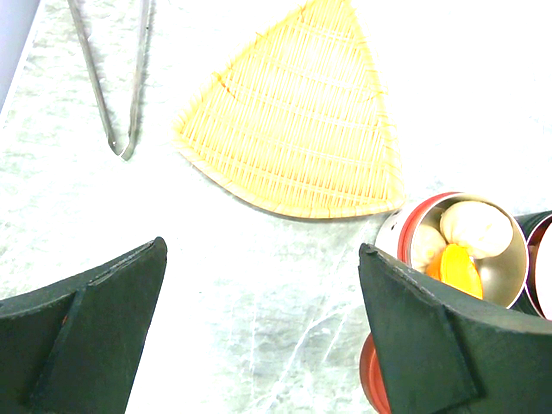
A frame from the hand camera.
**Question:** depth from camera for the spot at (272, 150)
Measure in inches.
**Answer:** Around 13.7 inches.

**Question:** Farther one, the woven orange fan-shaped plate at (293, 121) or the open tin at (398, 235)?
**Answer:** The woven orange fan-shaped plate.

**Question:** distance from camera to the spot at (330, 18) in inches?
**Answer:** Around 13.2 inches.

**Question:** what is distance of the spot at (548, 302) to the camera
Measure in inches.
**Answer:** Around 11.1 inches.

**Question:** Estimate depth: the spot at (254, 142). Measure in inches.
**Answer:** Around 13.5 inches.

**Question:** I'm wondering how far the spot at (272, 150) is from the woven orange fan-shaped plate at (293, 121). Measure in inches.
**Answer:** Around 1.5 inches.

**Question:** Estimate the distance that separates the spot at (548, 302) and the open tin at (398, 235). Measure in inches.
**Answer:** Around 5.3 inches.

